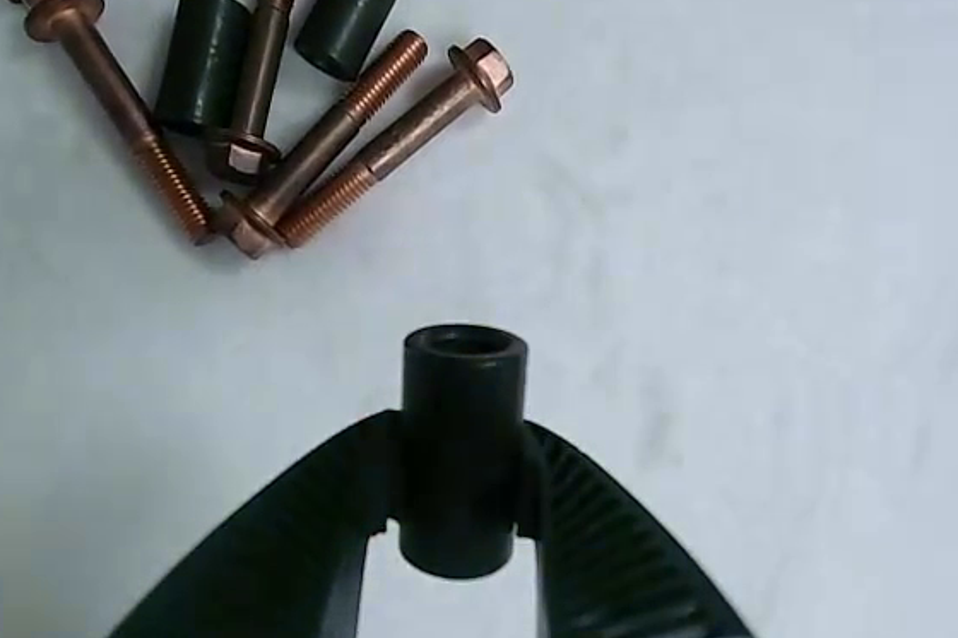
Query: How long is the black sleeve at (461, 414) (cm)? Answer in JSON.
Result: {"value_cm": 4.4}
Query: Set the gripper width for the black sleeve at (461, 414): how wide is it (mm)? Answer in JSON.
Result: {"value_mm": 22}
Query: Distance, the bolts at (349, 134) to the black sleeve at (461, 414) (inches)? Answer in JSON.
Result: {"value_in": 4.2}
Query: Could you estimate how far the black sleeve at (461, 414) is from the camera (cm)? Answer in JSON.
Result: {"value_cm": 12.4}
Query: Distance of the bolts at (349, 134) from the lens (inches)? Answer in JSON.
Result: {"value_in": 8.0}
